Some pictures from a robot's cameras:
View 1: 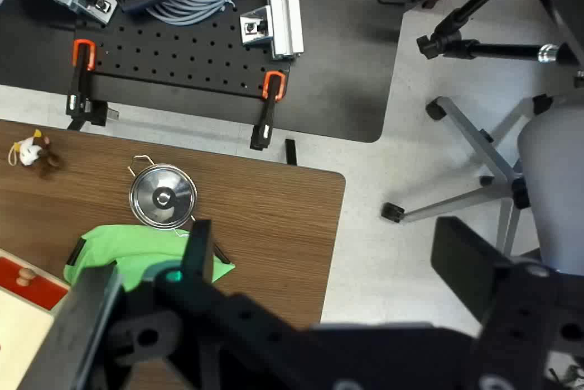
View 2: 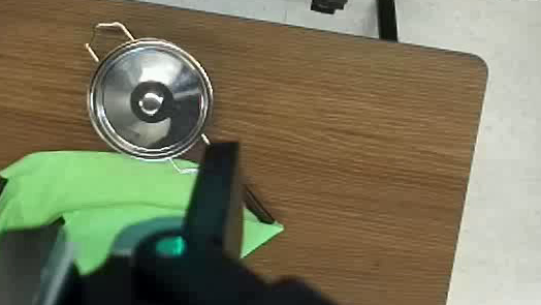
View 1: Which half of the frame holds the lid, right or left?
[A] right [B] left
B
